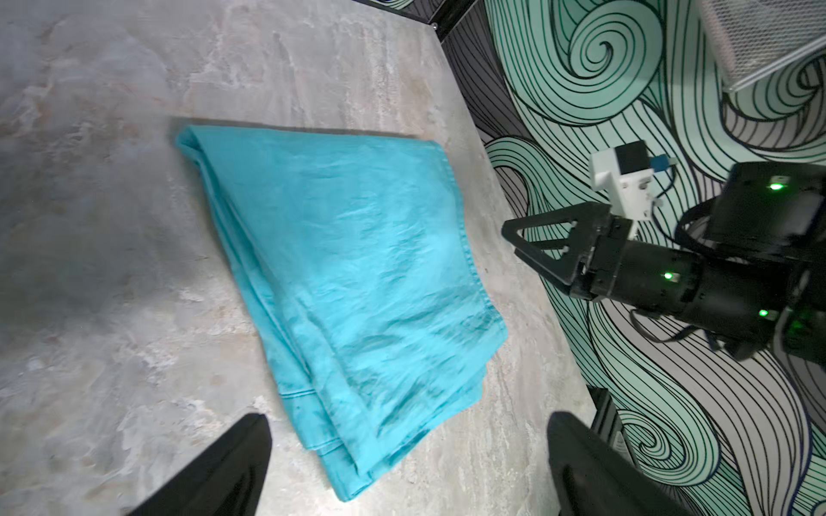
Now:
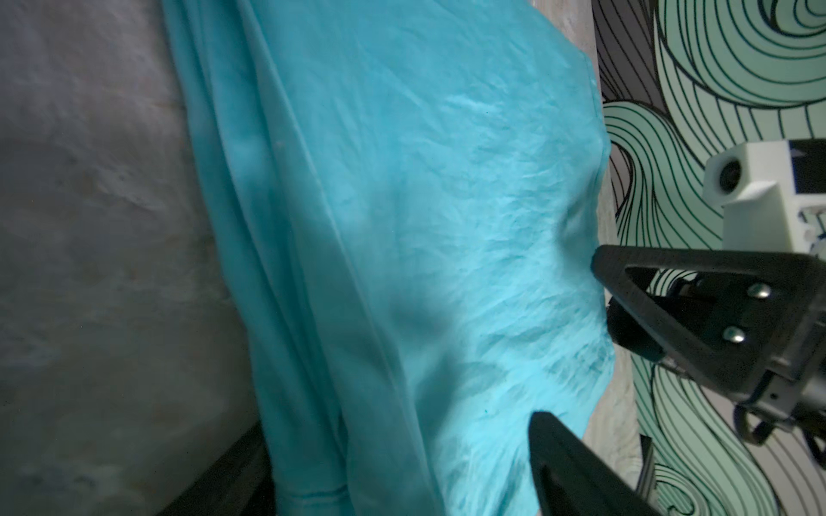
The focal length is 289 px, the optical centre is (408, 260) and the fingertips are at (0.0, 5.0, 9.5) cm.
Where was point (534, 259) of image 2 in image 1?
[412, 276]
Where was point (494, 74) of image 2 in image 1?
[366, 191]
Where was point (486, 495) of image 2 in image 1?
[392, 395]
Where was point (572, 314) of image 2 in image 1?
[452, 300]
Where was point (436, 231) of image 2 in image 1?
[341, 279]
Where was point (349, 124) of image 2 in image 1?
[285, 252]
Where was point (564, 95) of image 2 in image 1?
[419, 178]
